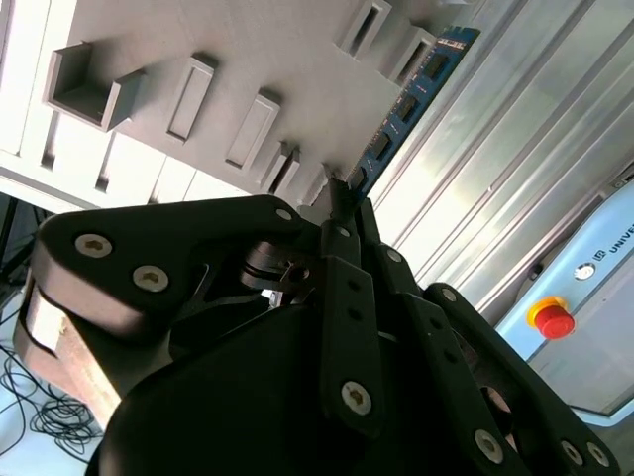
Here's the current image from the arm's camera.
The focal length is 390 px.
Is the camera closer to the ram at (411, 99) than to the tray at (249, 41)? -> Yes
